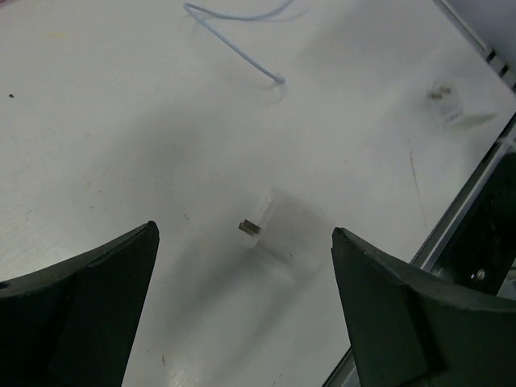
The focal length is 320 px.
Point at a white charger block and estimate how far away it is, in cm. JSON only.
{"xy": [463, 100], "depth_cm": 36.3}
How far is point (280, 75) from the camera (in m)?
0.33
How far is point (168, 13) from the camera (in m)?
0.31
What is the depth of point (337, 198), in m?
0.31
